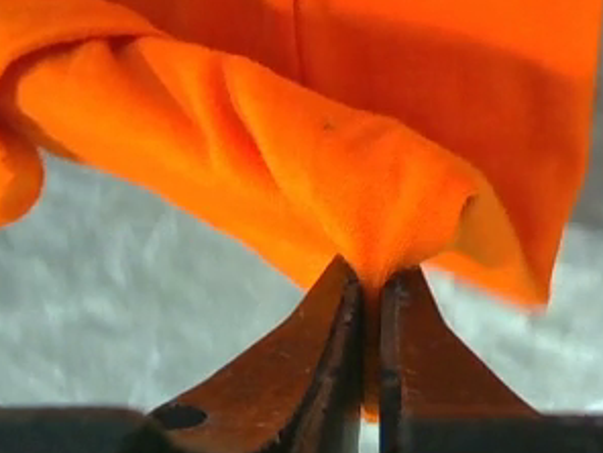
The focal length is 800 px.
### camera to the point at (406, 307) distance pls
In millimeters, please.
about 113 millimeters

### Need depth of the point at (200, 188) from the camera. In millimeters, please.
about 180 millimeters

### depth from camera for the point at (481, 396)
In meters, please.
about 0.081 meters

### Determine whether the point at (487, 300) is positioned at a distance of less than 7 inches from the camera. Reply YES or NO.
NO

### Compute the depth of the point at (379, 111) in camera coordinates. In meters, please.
about 0.232 meters

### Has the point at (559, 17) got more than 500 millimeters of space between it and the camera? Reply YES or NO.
NO

